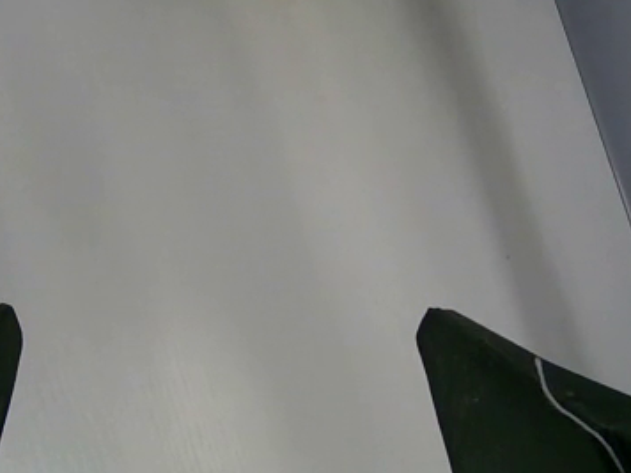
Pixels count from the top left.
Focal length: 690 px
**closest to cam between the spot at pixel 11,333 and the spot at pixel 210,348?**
the spot at pixel 11,333

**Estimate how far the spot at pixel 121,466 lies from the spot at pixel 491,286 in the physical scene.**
34.0 cm

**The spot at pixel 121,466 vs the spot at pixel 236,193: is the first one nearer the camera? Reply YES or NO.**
YES

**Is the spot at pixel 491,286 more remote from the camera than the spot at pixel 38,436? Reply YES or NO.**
YES

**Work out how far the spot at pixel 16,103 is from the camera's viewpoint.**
32.3 cm

